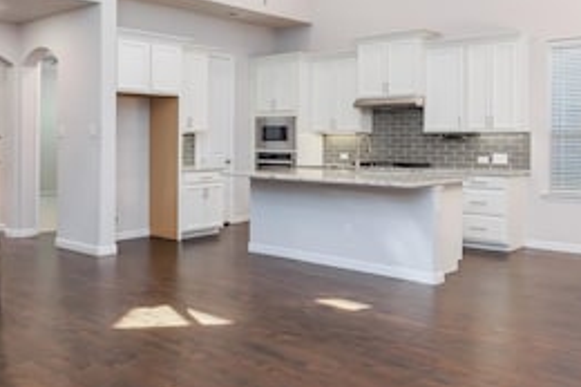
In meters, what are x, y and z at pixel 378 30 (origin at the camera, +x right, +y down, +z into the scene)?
(1.23, -2.40, 9.09)

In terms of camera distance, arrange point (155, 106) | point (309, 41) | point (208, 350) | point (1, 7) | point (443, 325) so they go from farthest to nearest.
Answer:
point (309, 41)
point (155, 106)
point (1, 7)
point (443, 325)
point (208, 350)

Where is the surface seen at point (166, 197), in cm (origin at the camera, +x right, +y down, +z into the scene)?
(-166, 4, 802)

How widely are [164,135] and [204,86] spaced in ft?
3.07

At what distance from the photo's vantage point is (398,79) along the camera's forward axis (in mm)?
8329

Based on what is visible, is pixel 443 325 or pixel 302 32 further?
pixel 302 32

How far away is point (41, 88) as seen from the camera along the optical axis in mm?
8365

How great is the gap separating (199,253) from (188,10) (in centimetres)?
358

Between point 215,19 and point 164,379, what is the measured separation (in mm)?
6683

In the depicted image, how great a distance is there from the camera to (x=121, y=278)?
18.6 feet

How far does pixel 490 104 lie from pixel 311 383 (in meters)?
5.42

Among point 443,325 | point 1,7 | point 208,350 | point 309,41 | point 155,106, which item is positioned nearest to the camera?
point 208,350

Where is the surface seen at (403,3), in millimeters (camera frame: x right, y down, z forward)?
(1537, -2701, 8828)

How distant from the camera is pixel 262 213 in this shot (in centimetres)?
708

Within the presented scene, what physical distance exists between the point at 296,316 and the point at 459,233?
2.59 meters

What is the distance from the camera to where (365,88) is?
860 centimetres

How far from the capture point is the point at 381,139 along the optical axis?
29.9 feet

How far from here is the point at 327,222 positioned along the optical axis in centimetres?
656

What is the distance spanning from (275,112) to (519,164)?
3448 millimetres

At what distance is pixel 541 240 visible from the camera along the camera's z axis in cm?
798

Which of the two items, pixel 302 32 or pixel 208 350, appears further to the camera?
pixel 302 32

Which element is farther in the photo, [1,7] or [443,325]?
[1,7]

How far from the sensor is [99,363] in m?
3.57
